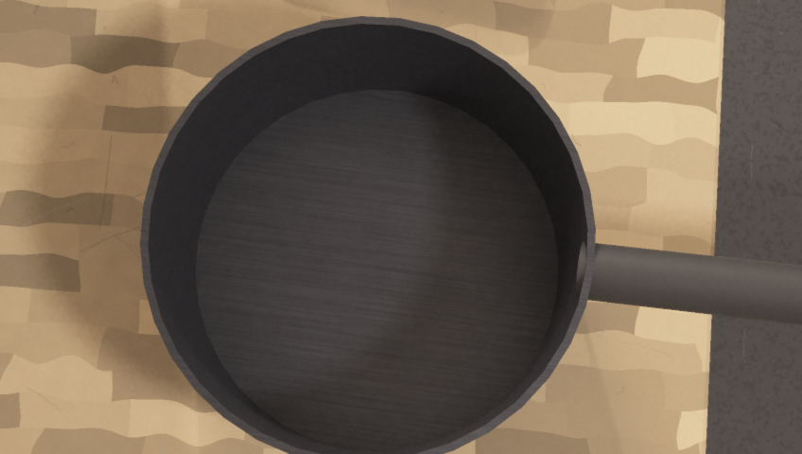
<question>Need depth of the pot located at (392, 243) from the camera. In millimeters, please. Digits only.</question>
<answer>606</answer>
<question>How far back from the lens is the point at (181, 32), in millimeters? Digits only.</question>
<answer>627</answer>
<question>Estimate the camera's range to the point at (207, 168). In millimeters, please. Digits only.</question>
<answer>585</answer>
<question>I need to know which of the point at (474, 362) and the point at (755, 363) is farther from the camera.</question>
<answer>point at (755, 363)</answer>
